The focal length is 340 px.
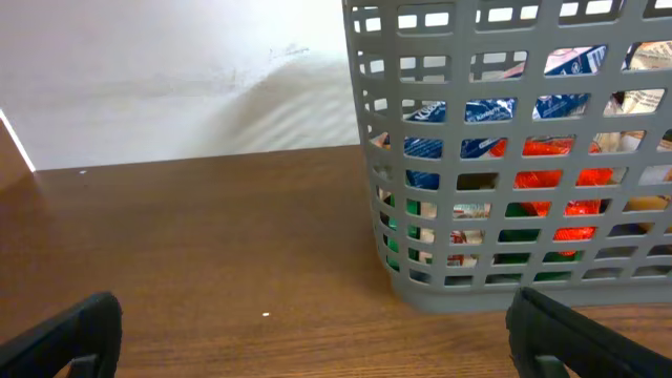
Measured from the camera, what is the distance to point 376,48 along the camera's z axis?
17.5 centimetres

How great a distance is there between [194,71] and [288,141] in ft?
0.623

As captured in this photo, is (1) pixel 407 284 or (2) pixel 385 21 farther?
(1) pixel 407 284

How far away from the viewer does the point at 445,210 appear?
0.708 ft

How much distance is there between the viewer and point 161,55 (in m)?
0.540

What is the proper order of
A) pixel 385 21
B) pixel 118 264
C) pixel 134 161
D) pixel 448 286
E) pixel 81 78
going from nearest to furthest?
pixel 385 21
pixel 448 286
pixel 118 264
pixel 81 78
pixel 134 161

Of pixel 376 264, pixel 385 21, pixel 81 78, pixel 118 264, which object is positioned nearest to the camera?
pixel 385 21

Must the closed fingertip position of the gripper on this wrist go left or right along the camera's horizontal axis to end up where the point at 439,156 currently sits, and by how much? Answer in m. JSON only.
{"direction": "right", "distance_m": 0.061}

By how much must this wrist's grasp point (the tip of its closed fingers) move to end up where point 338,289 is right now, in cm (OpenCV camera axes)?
(0.3, 6.2, 23.4)

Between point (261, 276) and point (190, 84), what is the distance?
1.242 ft

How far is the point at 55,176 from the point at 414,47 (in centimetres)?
68.9

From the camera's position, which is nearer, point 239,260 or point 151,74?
point 239,260

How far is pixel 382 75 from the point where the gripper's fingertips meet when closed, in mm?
134

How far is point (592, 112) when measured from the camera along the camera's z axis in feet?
0.565

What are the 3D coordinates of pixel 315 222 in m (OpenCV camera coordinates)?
(-0.027, 0.040, 0.427)

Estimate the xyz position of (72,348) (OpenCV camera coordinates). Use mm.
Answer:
(-42, 25, 54)

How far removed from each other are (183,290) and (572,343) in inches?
13.49

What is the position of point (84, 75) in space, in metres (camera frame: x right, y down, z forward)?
(-0.411, -0.187, 0.549)

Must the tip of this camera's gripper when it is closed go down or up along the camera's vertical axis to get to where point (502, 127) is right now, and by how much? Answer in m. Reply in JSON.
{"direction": "up", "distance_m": 0.066}

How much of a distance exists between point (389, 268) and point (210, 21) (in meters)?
0.463

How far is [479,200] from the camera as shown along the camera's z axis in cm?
20.9

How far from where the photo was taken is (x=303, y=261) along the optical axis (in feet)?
1.198

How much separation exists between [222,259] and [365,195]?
20.5 cm

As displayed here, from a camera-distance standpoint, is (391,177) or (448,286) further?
(448,286)

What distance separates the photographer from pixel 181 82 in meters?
0.562

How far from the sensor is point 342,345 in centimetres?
27.7

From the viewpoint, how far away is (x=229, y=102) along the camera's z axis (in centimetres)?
58.2
